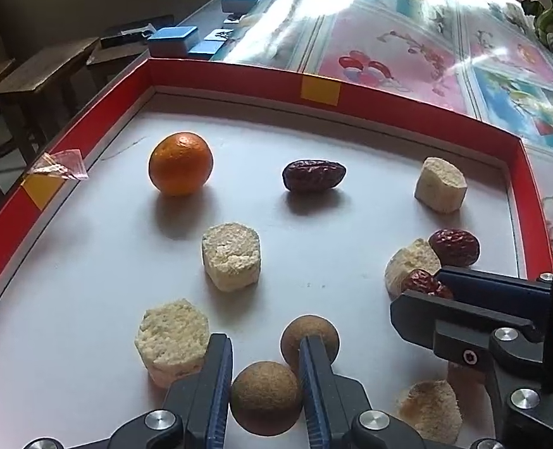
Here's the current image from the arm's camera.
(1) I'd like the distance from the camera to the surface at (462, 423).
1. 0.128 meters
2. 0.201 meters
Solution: 1
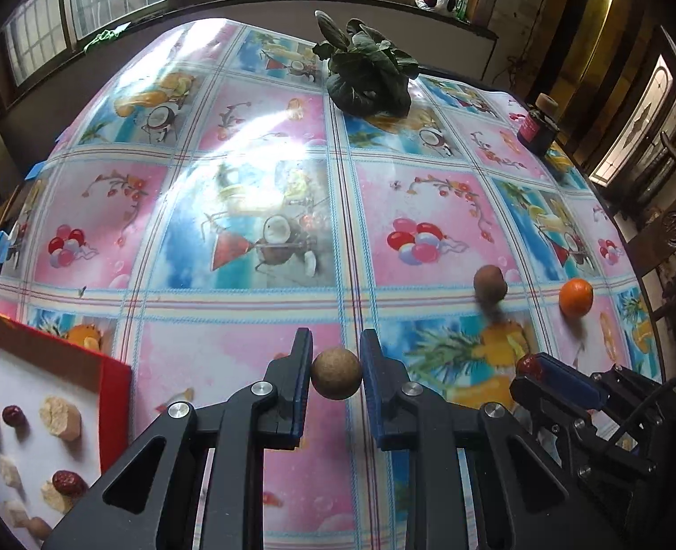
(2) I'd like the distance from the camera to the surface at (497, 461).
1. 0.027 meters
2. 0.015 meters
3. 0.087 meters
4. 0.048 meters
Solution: 4
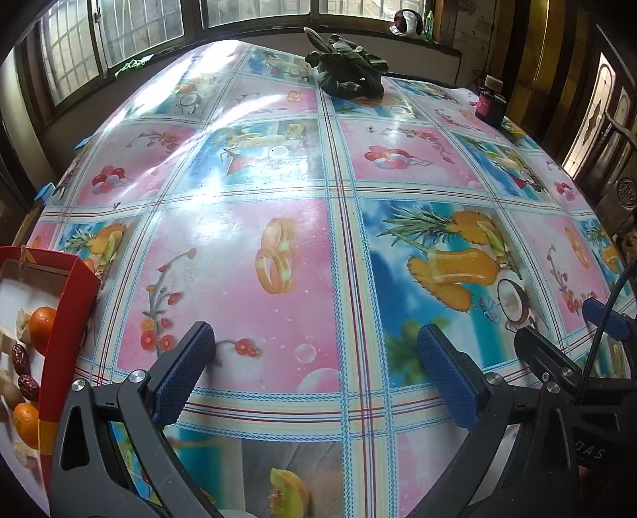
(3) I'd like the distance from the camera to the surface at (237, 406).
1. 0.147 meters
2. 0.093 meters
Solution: 2
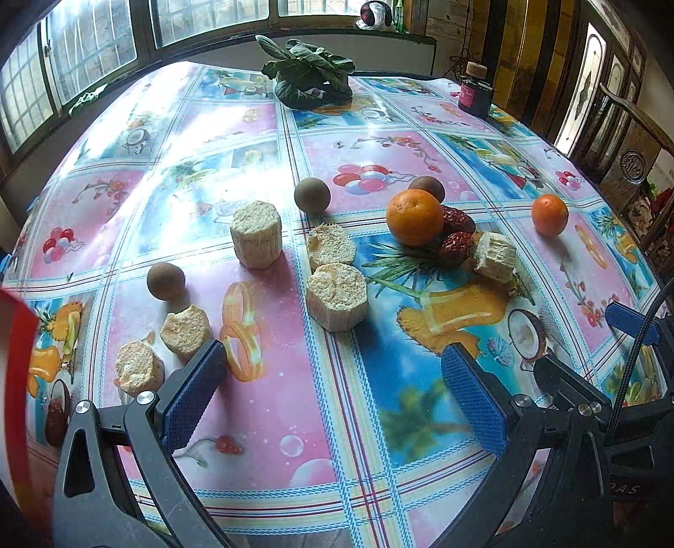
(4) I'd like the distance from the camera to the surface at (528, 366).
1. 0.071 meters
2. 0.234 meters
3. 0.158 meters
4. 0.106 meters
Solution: 4
